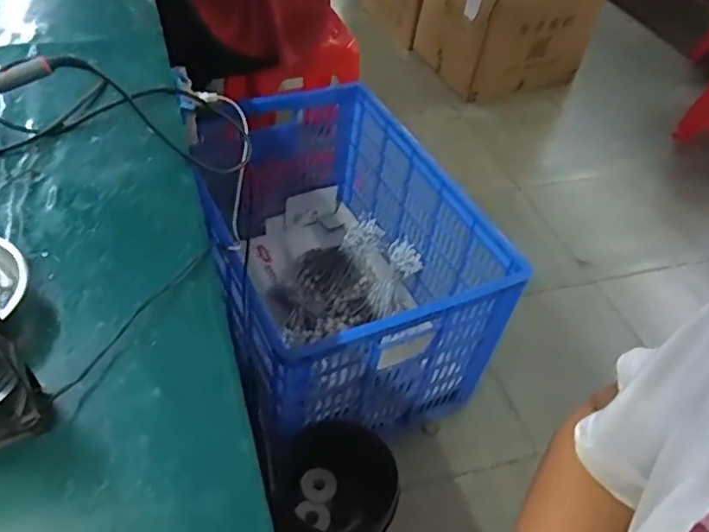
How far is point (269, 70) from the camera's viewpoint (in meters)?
1.370

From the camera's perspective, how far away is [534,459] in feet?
4.080

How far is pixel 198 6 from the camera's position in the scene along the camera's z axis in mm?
1220

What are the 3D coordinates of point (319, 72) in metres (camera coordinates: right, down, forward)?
(-0.090, -0.486, 1.531)

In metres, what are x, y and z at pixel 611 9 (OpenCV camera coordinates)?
(0.967, -0.967, 2.336)

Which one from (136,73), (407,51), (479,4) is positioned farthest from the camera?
(407,51)

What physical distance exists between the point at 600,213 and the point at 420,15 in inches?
40.45

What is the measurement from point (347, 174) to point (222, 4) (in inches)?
20.47

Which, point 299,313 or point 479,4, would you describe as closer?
point 299,313

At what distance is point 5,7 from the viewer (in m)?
0.883

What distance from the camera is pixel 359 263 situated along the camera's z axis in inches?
58.06

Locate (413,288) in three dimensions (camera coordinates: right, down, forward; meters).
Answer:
(0.140, 0.053, 1.470)

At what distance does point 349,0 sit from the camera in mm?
2579

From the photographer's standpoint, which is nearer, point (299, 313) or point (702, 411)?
point (702, 411)

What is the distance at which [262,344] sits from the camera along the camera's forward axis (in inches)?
40.02

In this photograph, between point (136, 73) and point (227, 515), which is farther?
point (136, 73)

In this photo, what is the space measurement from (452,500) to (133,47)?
966 millimetres

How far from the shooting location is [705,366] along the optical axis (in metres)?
0.296

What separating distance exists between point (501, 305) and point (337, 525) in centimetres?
48.9

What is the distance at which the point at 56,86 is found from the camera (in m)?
0.758

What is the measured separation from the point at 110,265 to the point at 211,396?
18.5cm

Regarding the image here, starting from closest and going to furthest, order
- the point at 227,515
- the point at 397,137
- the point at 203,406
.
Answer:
the point at 227,515
the point at 203,406
the point at 397,137

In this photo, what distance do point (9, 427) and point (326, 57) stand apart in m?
1.244
